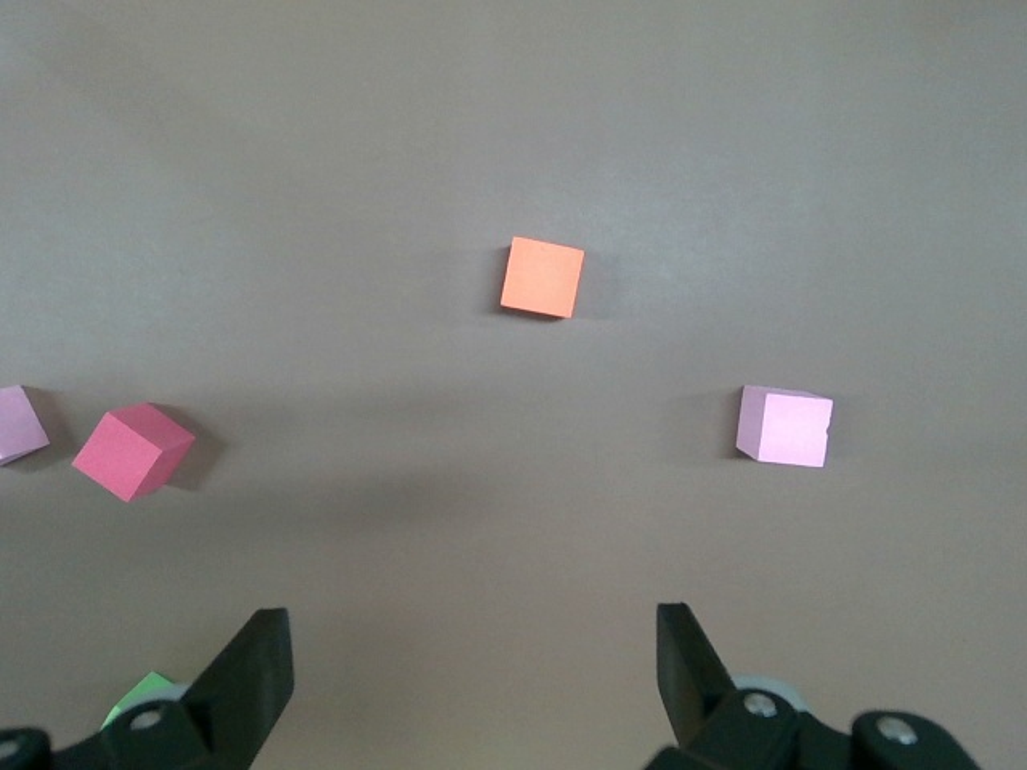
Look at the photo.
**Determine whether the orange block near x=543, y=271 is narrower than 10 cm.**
Yes.

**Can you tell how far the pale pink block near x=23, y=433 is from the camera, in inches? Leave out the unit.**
22.7

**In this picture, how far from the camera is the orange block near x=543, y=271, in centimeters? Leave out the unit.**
53.4

